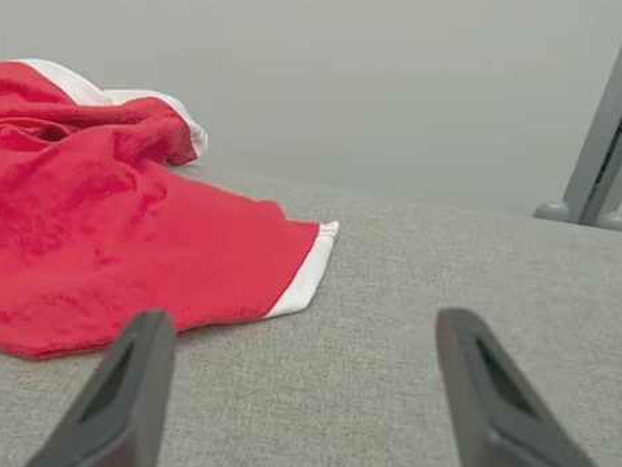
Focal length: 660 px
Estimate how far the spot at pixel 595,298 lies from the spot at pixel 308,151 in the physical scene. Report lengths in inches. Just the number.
19.5
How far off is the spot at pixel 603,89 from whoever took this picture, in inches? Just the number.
28.4
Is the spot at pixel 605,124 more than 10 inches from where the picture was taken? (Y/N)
Y
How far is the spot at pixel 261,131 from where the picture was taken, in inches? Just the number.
30.8
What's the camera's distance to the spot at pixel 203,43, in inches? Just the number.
29.1
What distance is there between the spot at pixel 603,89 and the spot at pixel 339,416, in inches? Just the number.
24.2
